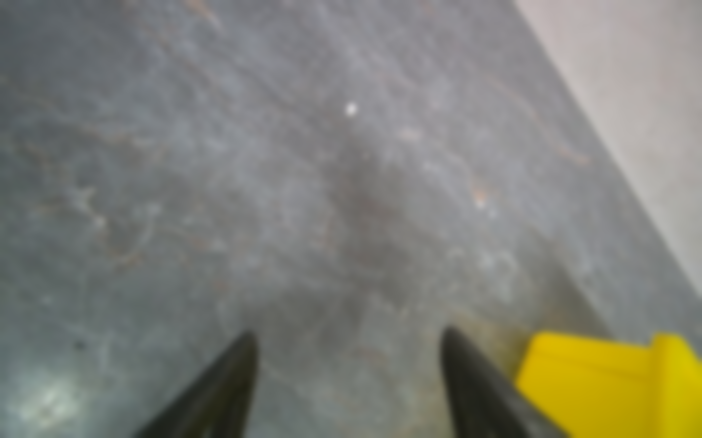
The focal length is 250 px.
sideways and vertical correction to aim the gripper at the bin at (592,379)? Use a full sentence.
Getting the TCP in line with the bin at (592,379) takes 14.3 cm to the right and 6.2 cm down.
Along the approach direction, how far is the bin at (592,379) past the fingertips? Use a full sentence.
For the fingertips to be even with the bin at (592,379), the arm must advance 2.4 cm.
